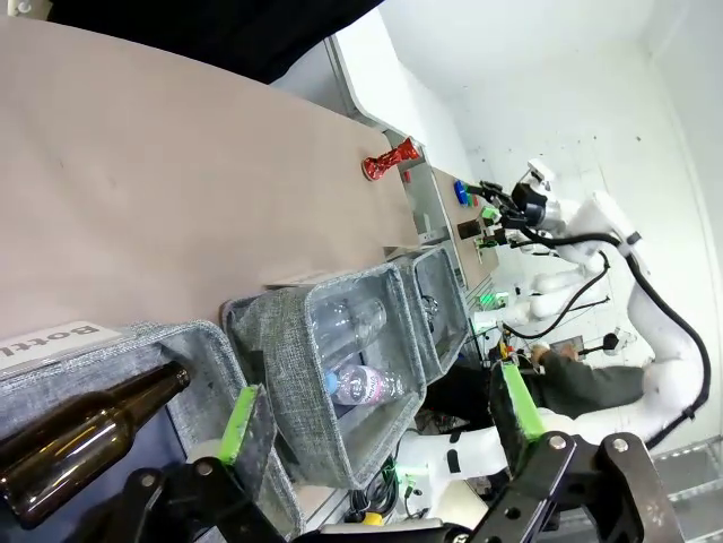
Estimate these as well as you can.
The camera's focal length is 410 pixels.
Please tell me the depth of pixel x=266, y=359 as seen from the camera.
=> 381 mm
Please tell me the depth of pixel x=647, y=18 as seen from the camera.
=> 2050 mm
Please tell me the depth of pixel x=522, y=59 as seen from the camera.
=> 2758 mm
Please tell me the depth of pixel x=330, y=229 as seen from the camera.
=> 675 mm
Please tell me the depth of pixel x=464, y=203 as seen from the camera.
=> 2205 mm
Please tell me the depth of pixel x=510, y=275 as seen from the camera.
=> 3214 mm
